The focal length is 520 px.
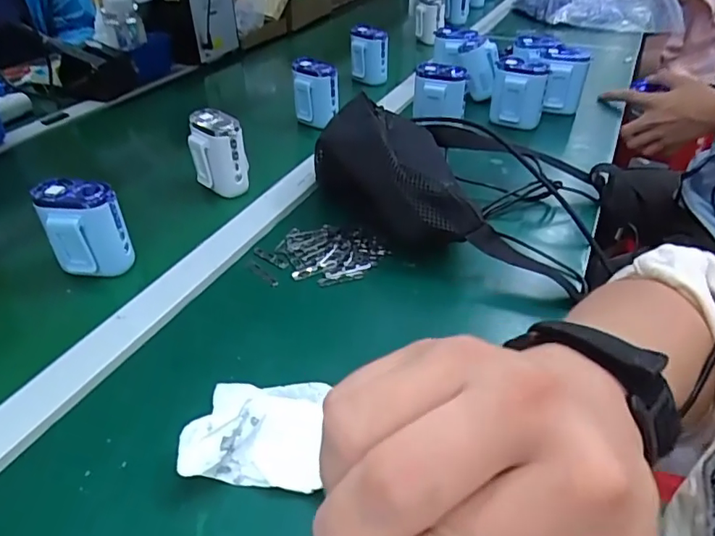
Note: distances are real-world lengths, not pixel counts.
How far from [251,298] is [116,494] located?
0.622ft

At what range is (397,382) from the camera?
146 mm

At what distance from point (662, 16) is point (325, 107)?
839 millimetres

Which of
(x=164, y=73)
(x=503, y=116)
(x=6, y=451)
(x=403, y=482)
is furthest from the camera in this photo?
(x=164, y=73)

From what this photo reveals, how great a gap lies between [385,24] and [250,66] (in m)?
0.625

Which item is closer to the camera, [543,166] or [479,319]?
[479,319]

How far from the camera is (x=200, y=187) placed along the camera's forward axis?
1.976 ft

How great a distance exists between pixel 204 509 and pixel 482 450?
0.762 ft

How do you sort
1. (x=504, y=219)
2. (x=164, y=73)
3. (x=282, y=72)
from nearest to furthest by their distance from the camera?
(x=504, y=219)
(x=164, y=73)
(x=282, y=72)

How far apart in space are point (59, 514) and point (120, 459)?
0.043m

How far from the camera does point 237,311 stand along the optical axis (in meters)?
0.444

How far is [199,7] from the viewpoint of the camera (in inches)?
37.29

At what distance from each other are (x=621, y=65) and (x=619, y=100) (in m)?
0.244

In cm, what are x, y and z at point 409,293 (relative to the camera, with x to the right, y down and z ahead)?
(4.6, 2.3, 46.3)

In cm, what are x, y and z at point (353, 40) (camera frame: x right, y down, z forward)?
(-0.7, -38.2, 87.9)

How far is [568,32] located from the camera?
1.132 m

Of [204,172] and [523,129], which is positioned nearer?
[204,172]

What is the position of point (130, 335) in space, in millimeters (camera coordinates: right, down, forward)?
(-182, 54, 412)

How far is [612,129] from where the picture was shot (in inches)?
30.99

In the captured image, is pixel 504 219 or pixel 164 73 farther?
pixel 164 73

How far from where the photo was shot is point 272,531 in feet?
0.963

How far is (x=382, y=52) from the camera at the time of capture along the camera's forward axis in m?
0.861

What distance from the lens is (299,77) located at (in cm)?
72.3
